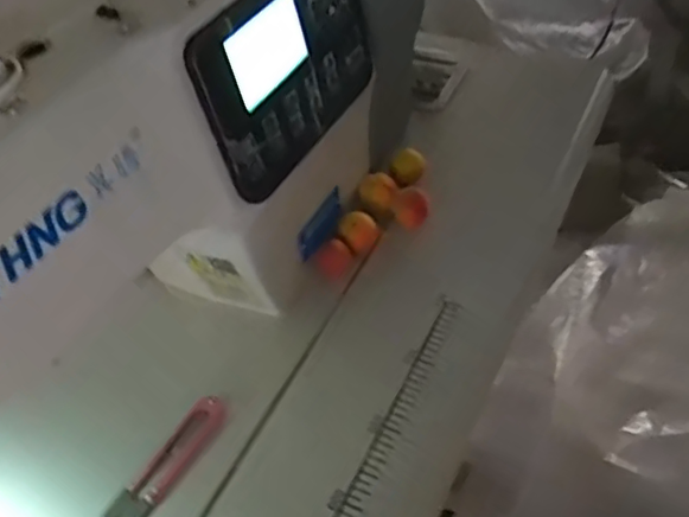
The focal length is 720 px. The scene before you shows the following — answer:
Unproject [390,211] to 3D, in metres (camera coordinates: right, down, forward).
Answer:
(0.034, -0.034, 0.526)

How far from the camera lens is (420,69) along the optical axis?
2.132 feet

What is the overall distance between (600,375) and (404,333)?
39.9 centimetres

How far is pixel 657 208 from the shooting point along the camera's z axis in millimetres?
1002

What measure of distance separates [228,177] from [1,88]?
0.383ft

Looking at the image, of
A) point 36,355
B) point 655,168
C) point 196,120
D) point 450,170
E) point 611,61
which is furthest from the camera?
point 611,61

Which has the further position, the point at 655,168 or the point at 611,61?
the point at 611,61

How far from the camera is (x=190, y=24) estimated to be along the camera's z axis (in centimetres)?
33.9

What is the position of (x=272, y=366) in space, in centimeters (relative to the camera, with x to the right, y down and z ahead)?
(-4.8, 7.1, 48.1)

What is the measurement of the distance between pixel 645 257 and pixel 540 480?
344 mm

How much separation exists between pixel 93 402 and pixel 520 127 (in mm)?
513

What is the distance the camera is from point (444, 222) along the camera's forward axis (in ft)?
3.023

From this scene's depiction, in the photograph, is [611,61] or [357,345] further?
[611,61]

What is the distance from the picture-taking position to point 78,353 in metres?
0.490

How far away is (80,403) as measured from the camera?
1.610 feet

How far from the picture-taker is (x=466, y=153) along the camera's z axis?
832 mm

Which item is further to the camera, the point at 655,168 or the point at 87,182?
the point at 655,168

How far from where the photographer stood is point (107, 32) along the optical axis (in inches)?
13.00

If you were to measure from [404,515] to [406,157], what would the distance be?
26.5cm

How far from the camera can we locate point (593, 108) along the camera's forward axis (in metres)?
0.691

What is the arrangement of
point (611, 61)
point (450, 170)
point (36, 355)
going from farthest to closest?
1. point (611, 61)
2. point (450, 170)
3. point (36, 355)

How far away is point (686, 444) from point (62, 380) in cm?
55.9

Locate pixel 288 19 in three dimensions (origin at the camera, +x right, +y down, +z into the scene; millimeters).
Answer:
(-31, -131, 397)
